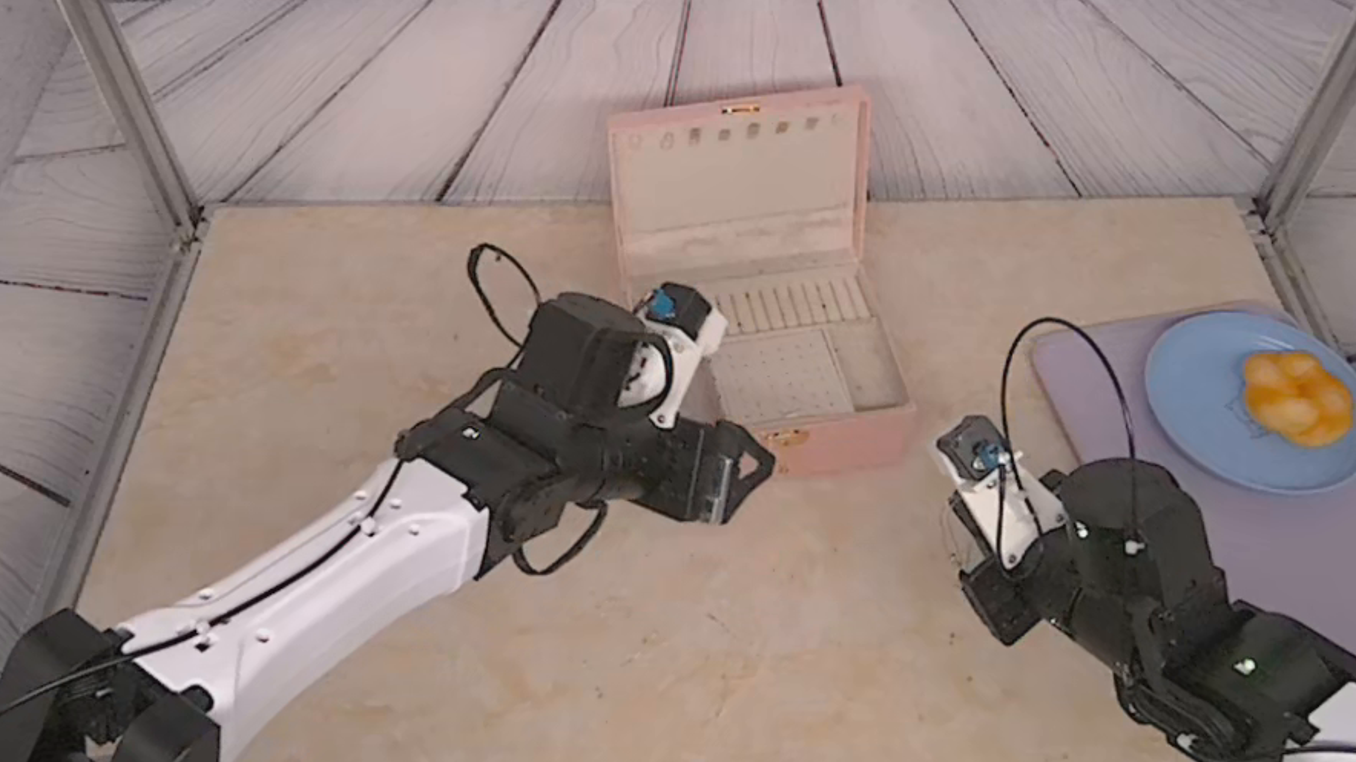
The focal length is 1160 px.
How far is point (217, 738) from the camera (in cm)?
43.7
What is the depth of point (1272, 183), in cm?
123.8
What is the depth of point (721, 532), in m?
0.99
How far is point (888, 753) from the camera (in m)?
0.87
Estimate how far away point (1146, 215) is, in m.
1.24
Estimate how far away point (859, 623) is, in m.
0.93
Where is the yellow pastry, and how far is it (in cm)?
(1293, 396), 103.2 cm
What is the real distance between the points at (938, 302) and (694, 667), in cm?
45.2
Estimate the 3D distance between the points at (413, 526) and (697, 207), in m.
0.51
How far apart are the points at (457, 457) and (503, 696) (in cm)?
35.6
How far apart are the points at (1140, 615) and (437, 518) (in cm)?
36.4
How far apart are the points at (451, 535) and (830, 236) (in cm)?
59.5
